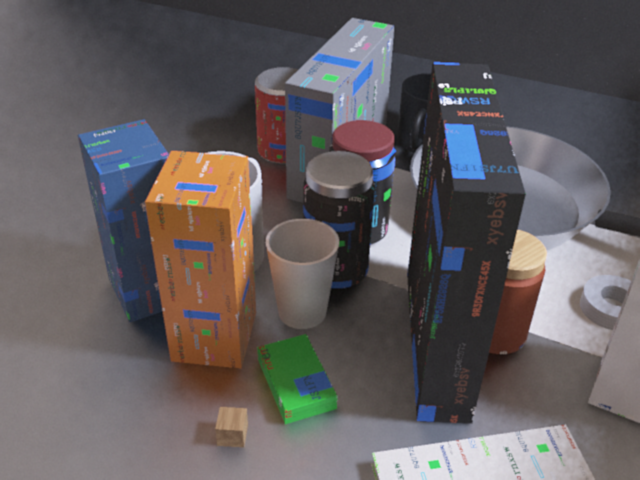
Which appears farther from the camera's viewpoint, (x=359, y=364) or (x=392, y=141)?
(x=392, y=141)

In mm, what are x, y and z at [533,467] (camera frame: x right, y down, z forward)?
(178, 190, 620)

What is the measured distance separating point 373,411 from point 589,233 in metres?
0.38

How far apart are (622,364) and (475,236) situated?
0.716 feet

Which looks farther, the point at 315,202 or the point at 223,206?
the point at 315,202

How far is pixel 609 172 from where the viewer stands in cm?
100.0

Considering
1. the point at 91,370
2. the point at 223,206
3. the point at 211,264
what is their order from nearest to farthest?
the point at 223,206 → the point at 211,264 → the point at 91,370

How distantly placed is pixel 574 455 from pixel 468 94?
318 millimetres

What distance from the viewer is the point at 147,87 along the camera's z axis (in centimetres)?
116.7

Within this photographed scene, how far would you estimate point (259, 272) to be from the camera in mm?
830

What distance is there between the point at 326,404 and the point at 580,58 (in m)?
0.76

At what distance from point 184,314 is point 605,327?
430mm

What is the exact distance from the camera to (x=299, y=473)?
24.83 inches

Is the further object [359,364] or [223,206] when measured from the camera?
[359,364]

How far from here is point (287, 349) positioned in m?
0.71

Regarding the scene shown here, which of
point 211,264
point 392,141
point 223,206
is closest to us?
point 223,206

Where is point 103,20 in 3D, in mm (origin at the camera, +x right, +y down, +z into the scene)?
(-400, -405, 1369)

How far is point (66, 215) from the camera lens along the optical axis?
2.973 feet

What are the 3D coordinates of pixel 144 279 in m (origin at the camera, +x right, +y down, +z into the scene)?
(-0.176, 0.040, 0.742)

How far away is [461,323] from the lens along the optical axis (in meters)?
0.59

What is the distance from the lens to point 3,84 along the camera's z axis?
3.830 ft

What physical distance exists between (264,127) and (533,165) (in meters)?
0.36

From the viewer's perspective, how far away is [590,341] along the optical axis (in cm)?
75.4
